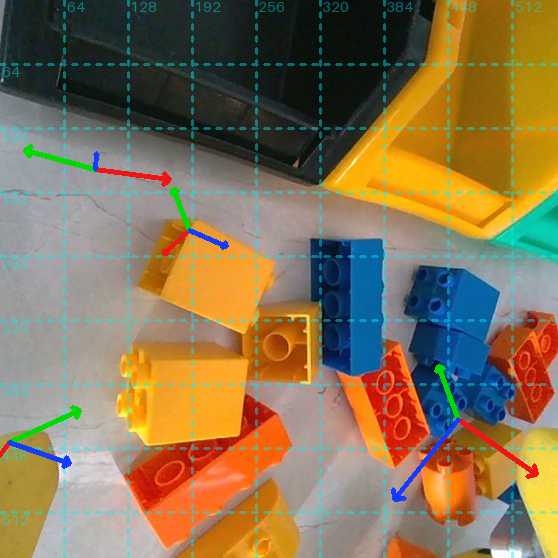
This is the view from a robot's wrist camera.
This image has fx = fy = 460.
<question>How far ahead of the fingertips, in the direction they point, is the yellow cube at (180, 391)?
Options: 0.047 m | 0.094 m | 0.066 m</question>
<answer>0.066 m</answer>
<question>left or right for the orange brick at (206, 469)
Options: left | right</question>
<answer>left</answer>
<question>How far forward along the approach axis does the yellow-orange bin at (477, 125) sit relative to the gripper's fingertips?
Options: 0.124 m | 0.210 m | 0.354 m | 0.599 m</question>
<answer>0.210 m</answer>
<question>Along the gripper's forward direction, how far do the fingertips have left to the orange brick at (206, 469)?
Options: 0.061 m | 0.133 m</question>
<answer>0.061 m</answer>
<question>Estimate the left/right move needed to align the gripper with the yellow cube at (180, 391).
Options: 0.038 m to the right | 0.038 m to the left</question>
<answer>0.038 m to the left</answer>
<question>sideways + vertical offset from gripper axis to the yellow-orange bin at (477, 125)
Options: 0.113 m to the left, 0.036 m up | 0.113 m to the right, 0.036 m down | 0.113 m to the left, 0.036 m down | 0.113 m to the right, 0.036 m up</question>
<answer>0.113 m to the right, 0.036 m up</answer>
